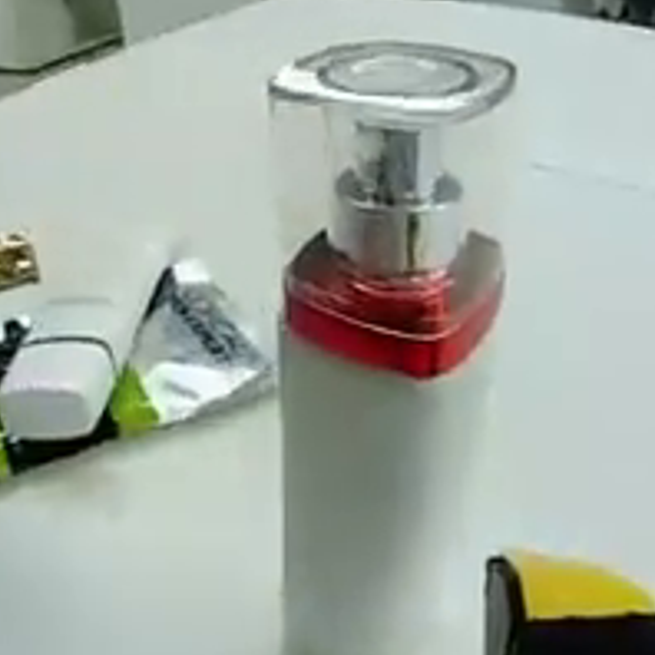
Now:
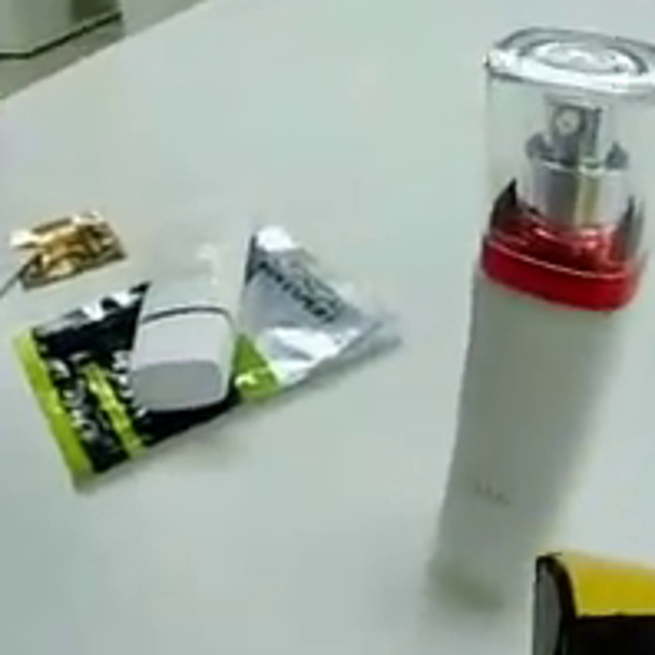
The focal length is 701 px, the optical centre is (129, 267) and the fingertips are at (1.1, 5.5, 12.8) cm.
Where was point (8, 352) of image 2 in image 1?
out of view
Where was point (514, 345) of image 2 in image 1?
[323, 405]
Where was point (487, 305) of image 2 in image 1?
[292, 361]
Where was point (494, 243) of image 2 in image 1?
[296, 292]
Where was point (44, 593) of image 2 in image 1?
out of view
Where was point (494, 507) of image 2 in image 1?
[326, 576]
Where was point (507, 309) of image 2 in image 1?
[312, 365]
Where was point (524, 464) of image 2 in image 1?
[350, 535]
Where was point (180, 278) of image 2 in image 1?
[72, 306]
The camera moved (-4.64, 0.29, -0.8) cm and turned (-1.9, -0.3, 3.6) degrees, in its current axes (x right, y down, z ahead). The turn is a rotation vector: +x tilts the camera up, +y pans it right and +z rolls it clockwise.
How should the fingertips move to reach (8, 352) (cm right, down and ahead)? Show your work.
Same point in image 1: out of view, so can't triangulate
Estimated depth: about 36.1 cm
Right of the camera = (x - centre x) * depth / focal length = (8 - 129) * 36.1 / 701 = -6.2 cm
Down from the camera = (y - centre y) * depth / focal length = (352 - 267) * 36.1 / 701 = 4.4 cm
Offset = (right, down, depth) - fingertips = (-6.2, 4.4, 36.1) - (1.1, 5.5, 12.8) = (-7.3, -1.1, 23.3) cm
Between the fingers? no
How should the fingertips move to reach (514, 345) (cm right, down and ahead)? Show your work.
Same point in image 1: (323, 405)
Lens distortion: too large to triangulate
Estimated depth: about 14.0 cm
Right of the camera: about 8.7 cm
Down from the camera: about 1.8 cm
Offset = (right, down, depth) - fingertips = (8.7, 1.8, 14.0) - (1.1, 5.5, 12.8) = (7.6, -3.7, 1.2) cm
Between the fingers? no
